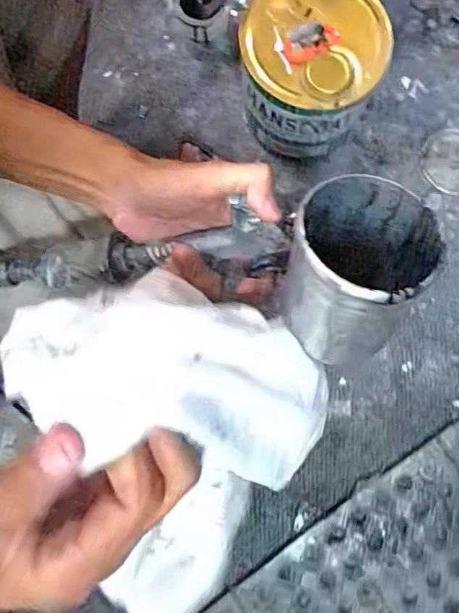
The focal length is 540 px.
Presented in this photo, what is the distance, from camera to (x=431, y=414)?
0.707 m

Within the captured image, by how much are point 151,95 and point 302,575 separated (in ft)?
2.128

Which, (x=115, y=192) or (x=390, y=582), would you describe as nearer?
(x=115, y=192)

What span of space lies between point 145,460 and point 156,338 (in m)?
0.050

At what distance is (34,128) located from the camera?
14.29 inches

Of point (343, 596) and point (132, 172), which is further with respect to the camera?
point (343, 596)

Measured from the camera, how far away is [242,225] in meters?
0.362

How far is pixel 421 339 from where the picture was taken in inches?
28.17

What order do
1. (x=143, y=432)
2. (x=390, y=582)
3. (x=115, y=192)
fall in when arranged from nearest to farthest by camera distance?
(x=143, y=432) < (x=115, y=192) < (x=390, y=582)

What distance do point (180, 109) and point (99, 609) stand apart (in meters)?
0.636

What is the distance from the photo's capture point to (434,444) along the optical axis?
0.700m

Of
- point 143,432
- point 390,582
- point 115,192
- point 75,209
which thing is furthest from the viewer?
point 390,582

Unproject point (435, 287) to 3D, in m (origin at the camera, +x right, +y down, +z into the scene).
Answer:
(0.281, -0.029, 0.716)

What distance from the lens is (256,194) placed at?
33.2 cm

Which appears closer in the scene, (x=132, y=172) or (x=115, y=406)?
(x=115, y=406)

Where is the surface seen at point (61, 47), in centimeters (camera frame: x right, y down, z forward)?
(-13.6, -21.0, 41.6)

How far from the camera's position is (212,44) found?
2.341ft

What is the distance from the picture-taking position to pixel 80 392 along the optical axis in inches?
9.80

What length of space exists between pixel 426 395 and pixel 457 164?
12.33 inches

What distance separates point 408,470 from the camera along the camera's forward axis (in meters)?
0.702

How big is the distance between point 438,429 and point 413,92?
18.06 inches

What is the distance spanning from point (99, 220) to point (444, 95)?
1.697ft

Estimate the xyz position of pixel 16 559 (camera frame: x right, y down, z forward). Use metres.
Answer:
(-0.084, 0.097, 0.254)
